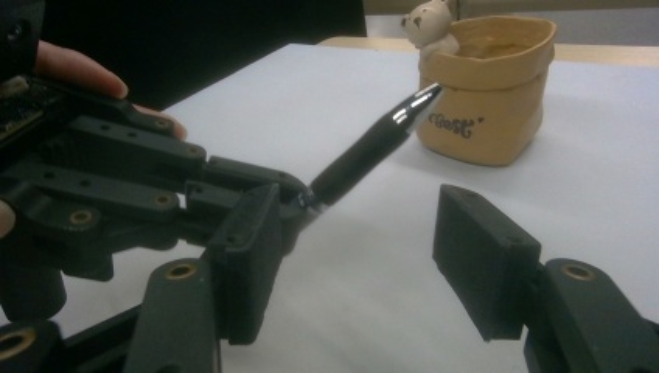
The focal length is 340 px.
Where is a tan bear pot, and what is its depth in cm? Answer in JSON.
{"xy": [479, 128], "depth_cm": 21.1}
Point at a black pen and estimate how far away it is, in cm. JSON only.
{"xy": [387, 134], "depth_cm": 10.6}
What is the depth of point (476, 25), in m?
0.233
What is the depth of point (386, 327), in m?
0.162
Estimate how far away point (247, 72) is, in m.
0.521
